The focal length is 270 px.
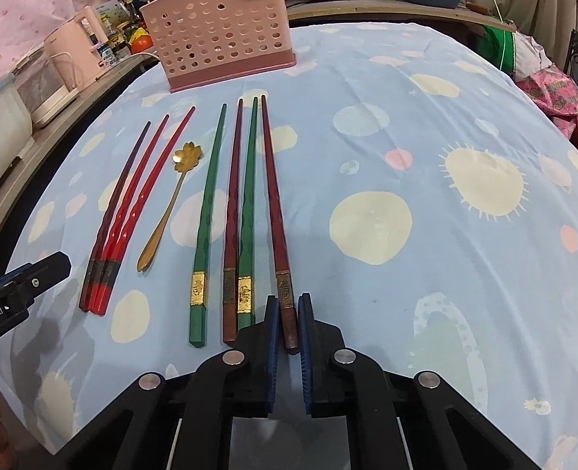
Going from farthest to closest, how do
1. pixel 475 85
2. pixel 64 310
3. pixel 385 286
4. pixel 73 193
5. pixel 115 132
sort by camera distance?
pixel 115 132
pixel 73 193
pixel 475 85
pixel 64 310
pixel 385 286

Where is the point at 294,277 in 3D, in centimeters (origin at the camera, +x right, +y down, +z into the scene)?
(0.3, 2.1, 13.6)

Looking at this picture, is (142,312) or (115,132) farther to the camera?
(115,132)

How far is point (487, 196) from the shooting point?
139mm

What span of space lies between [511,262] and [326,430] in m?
0.129

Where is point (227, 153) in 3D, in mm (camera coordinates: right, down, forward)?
(-50, -66, 209)

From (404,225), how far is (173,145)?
0.216m

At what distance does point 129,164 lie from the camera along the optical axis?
0.239 metres

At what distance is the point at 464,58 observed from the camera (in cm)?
27.4

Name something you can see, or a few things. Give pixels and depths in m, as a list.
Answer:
- counter (442, 276): 0.120 m

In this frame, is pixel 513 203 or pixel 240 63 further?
pixel 240 63

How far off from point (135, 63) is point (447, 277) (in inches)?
30.67

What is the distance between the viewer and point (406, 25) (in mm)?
419

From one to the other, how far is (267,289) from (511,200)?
0.164 m

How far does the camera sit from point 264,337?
0.085 meters

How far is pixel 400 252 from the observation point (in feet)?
0.433

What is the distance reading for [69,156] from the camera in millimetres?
319

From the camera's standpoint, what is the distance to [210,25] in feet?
0.833
